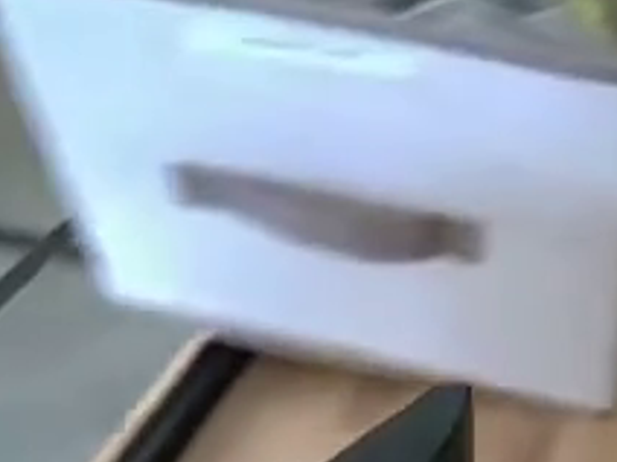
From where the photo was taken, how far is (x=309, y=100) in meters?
0.39

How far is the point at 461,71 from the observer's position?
350 mm

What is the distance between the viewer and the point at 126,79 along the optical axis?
0.42 metres

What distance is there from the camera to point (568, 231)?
1.247 ft

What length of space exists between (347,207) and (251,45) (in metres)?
0.08

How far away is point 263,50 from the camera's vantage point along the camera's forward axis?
1.260 ft

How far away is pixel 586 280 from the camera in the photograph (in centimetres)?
39.6

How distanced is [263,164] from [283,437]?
155 millimetres

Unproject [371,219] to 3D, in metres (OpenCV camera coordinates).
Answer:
(0.028, -0.005, 0.420)

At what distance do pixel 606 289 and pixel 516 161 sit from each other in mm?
75

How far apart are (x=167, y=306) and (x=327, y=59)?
0.21m

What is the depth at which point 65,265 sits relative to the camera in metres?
2.32

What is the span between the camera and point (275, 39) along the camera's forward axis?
37.7 centimetres

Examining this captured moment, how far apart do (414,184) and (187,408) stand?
19.7 centimetres

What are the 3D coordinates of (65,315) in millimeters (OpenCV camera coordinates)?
(-493, 182, 2179)

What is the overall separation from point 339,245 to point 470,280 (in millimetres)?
61

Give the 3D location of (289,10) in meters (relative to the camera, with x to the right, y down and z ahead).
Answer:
(-0.005, -0.082, 0.367)

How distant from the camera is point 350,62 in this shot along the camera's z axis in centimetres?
37.0
